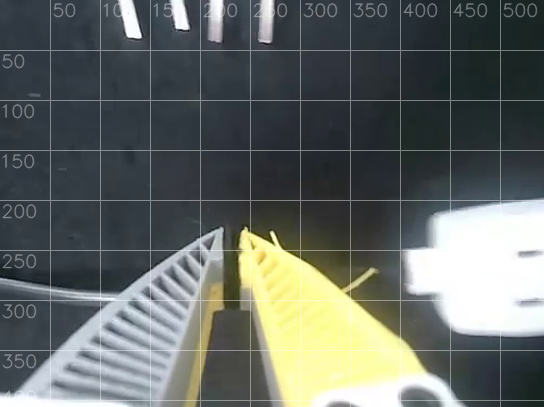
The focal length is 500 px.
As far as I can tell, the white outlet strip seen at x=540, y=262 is 111 millimetres from the camera.
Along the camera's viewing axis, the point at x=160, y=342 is 88 millimetres out.
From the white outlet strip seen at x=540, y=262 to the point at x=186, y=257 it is 79 millimetres.
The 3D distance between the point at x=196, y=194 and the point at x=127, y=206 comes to 19 millimetres.
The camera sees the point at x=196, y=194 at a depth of 133 millimetres.
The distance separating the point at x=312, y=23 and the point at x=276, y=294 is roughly 70 millimetres.
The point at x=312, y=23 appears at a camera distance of 126 millimetres.
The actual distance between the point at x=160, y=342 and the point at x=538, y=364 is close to 103 millimetres.
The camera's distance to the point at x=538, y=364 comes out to 135 millimetres.
